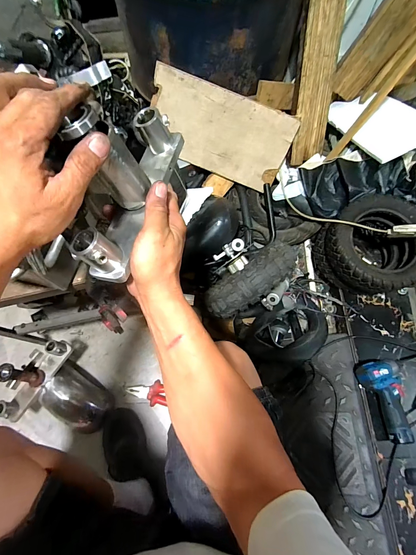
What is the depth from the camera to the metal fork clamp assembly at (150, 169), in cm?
29.6
